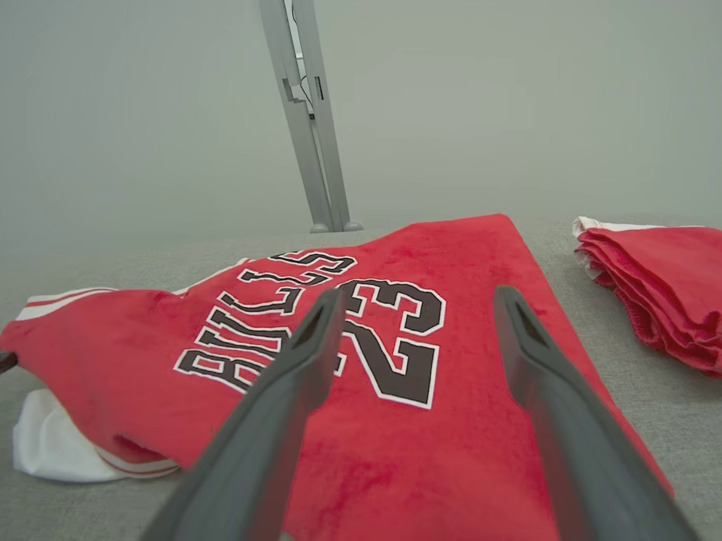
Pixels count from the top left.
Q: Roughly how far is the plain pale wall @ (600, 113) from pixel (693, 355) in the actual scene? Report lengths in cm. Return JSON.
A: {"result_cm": 53.2}
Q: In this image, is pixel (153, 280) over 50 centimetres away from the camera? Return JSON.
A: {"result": false}
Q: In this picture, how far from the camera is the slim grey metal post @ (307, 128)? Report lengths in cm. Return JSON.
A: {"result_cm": 65.1}
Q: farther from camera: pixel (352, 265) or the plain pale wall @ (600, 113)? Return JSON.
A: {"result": "plain pale wall @ (600, 113)"}
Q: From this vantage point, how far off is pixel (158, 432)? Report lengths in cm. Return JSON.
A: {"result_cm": 19.2}
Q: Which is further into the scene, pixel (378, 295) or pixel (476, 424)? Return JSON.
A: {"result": "pixel (378, 295)"}
